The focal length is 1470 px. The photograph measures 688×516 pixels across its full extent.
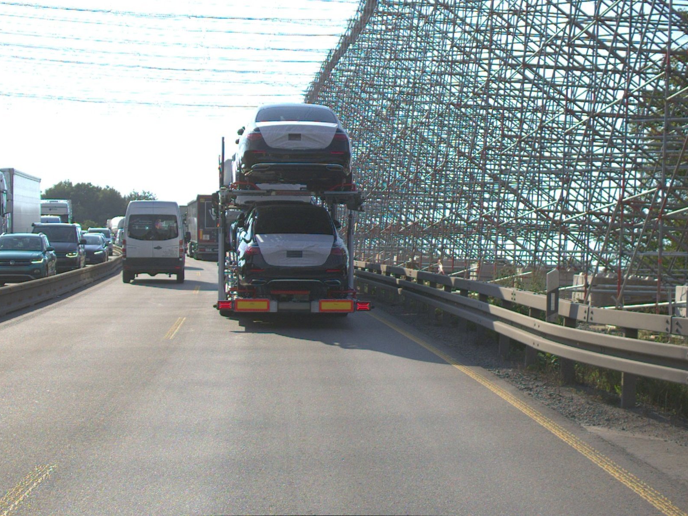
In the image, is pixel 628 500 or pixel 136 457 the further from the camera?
pixel 136 457

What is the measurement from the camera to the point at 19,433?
11090 millimetres

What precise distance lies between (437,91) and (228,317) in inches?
1506

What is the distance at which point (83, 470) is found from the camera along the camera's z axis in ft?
31.4

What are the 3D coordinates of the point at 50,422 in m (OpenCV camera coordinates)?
(-2.38, 1.33, 11.91)

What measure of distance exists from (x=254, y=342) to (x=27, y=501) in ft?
41.5

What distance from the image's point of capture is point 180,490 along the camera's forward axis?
352 inches

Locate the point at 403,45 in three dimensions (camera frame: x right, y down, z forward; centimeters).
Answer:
(293, -1033, 7209)

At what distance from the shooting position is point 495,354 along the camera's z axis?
19670 millimetres

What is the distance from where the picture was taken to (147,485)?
9.07 m

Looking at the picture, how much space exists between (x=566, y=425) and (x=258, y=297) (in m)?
13.0

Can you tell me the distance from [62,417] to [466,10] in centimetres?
4356

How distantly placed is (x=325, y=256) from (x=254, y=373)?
7.44 metres

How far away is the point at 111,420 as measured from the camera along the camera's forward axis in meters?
12.0

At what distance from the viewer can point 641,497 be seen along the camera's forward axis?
29.0ft

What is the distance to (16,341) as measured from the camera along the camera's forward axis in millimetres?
20537

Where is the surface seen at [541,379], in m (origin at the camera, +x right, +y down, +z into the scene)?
(2.15, 1.32, 16.10)

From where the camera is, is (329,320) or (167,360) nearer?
(167,360)

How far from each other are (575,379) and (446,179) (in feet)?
144

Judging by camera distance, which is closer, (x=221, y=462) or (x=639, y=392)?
(x=221, y=462)

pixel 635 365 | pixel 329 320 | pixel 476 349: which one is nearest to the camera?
pixel 635 365

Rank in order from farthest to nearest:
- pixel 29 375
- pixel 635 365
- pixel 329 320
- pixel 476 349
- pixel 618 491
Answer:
pixel 329 320 > pixel 476 349 > pixel 29 375 > pixel 635 365 > pixel 618 491

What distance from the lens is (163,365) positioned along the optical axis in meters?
17.2
